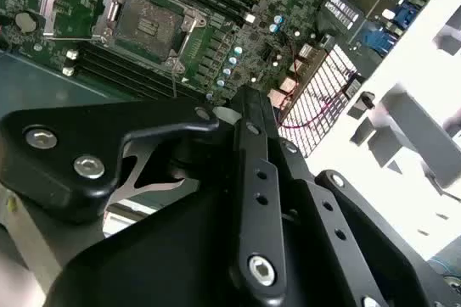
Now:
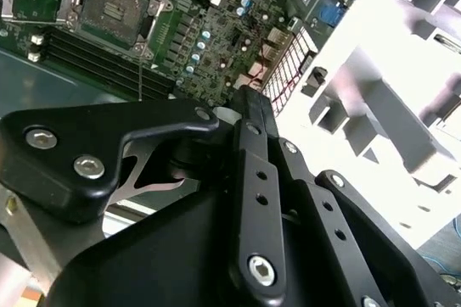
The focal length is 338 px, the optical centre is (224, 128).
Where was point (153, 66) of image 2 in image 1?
[183, 80]
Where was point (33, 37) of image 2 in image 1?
[68, 52]
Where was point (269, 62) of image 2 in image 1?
[300, 77]
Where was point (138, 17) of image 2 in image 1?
[172, 32]
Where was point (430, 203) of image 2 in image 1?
[448, 211]
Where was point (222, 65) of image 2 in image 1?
[253, 79]
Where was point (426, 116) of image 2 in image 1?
[449, 128]
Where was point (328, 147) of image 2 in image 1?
[350, 158]
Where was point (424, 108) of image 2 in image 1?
[447, 119]
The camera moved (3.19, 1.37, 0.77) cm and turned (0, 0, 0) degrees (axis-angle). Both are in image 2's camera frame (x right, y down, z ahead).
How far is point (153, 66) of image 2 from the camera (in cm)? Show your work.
In image 1: (183, 80)
Lens distortion: small
Corrected for the turn = (183, 80) rotated by (0, 0, 0) degrees = (183, 80)
Shift in x = 183 - 153 = 30 px
Pixels from centre = 183 - 224 = -41 px
Depth = (focal length * move right - pixels from centre * move ahead) / shift = (338 * 3.19 - (-41) * 0.77) / 30 = (1078.22 - (-31.57)) / 30 = 1109.79 / 30 = 37.0 cm
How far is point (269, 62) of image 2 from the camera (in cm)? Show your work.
In image 1: (300, 77)
Lens distortion: small
Corrected for the turn = (300, 77) rotated by (0, 0, 0) degrees = (300, 77)
Shift in x = 300 - 269 = 31 px
Pixels from centre = 300 - 224 = 76 px
Depth = (focal length * move right - pixels from centre * move ahead) / shift = (338 * 3.19 - 76 * 0.77) / 31 = (1078.22 - 58.52) / 31 = 1019.7 / 31 = 32.9 cm
